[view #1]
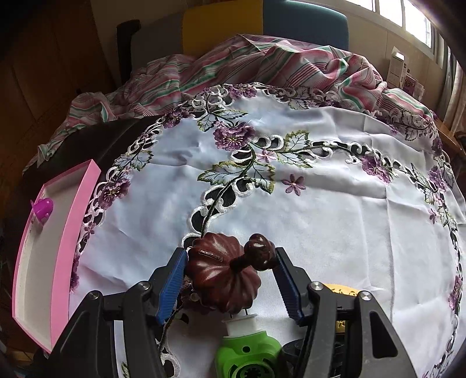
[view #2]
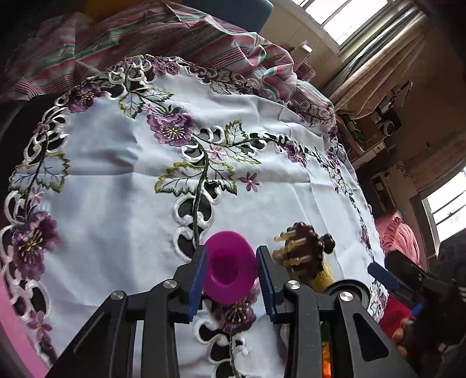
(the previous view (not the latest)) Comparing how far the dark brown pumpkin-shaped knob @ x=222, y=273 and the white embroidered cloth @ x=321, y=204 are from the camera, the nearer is the dark brown pumpkin-shaped knob.
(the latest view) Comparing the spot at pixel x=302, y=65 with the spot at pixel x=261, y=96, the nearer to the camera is the spot at pixel x=261, y=96.
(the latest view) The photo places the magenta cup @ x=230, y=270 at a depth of 11.8 centimetres.
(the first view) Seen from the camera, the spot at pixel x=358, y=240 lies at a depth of 15.2 centimetres.
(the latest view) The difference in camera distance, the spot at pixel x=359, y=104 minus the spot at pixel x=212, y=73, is 75.7 centimetres.
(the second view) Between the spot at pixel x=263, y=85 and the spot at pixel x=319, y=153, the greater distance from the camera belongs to the spot at pixel x=319, y=153.
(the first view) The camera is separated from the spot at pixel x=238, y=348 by 9.1 centimetres.
